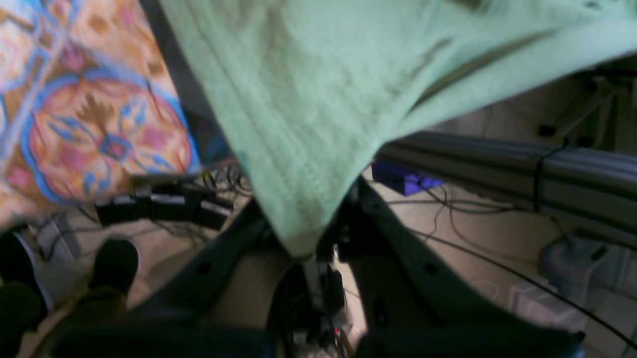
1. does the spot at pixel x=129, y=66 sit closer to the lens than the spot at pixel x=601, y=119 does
yes
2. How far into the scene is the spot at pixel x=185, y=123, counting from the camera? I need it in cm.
roughly 16.6 centimetres
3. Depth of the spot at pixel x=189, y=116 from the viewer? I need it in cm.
roughly 16.6 centimetres
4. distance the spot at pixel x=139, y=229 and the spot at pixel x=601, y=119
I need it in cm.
roughly 234.8 centimetres
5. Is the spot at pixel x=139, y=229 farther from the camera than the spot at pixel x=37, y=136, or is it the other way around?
the spot at pixel x=139, y=229
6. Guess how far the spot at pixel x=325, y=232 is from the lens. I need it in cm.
roughly 10.3 centimetres
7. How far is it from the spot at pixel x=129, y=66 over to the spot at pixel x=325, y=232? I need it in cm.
roughly 14.5 centimetres
